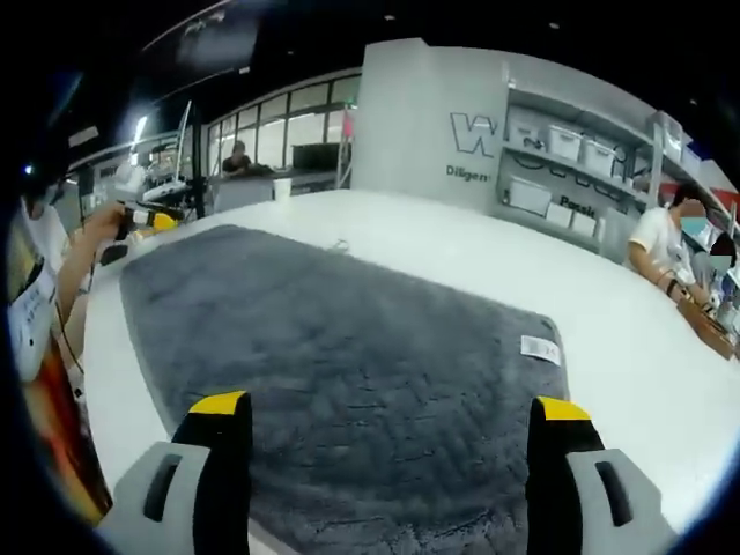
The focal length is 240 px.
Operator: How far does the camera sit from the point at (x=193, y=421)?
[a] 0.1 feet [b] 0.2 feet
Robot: b
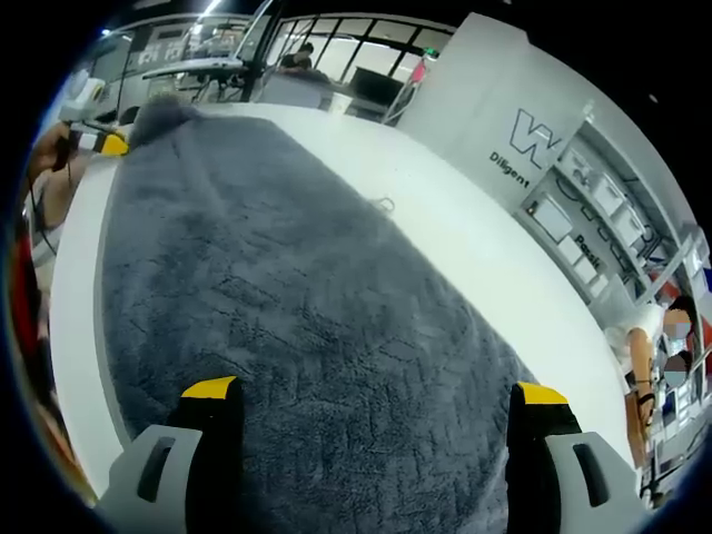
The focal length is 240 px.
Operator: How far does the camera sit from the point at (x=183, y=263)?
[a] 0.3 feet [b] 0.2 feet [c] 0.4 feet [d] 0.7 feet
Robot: c
